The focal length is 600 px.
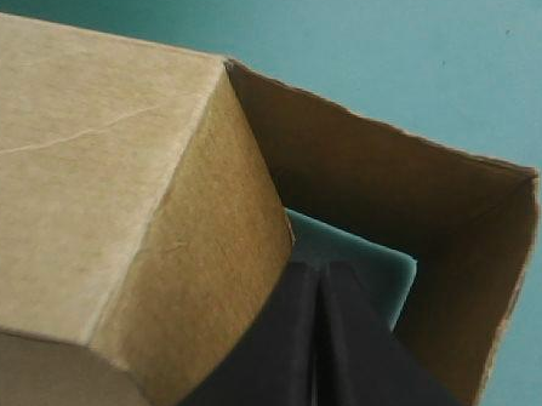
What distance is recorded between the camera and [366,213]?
1.024ft

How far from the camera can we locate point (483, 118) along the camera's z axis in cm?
38.4

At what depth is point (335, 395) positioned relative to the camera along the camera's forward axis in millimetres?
82

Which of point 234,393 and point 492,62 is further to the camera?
point 492,62

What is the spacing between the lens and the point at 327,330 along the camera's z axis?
98 millimetres

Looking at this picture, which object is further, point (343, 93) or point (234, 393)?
point (343, 93)

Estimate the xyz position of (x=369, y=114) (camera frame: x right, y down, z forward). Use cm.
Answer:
(6.4, -5.8, 38.3)

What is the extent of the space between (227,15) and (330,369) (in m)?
0.345

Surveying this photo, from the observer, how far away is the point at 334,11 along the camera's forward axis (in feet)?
1.318

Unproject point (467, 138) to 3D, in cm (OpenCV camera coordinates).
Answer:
(12.7, -4.1, 38.0)

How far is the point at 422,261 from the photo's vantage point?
1.150 ft

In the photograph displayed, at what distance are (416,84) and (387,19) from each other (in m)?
0.051

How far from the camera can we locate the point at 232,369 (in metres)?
0.083

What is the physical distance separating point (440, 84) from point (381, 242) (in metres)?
0.118

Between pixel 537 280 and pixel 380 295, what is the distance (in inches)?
3.80

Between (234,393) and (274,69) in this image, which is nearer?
(234,393)

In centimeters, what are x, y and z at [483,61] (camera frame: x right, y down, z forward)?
(14.4, -9.6, 39.4)

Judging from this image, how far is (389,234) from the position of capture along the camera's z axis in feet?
1.094

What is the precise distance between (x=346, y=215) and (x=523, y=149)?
0.139m

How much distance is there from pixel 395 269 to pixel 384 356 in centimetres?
28.0

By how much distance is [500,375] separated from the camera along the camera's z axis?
0.346 meters
